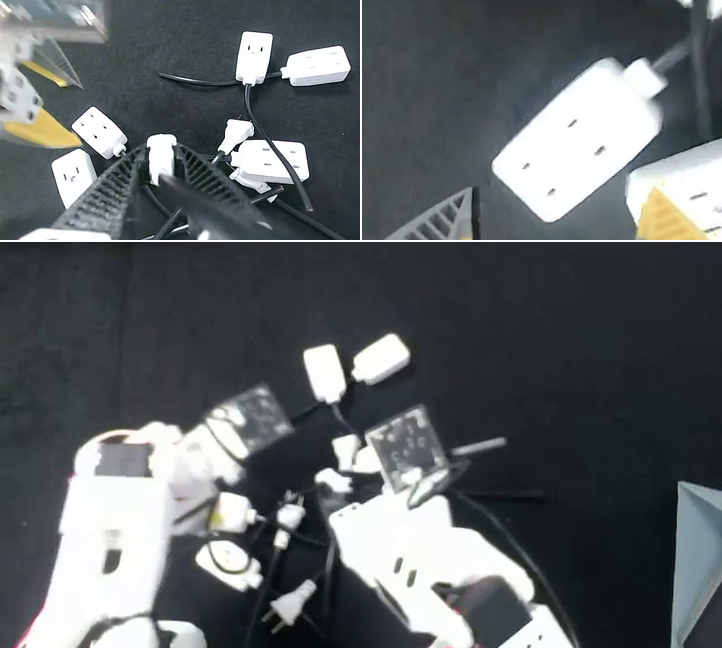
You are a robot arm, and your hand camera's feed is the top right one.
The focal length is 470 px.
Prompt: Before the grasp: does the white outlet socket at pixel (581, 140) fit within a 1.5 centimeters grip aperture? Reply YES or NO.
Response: NO

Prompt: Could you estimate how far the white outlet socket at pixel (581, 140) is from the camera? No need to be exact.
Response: About 15 centimeters.

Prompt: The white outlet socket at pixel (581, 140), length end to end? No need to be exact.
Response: Probably 6 centimeters.

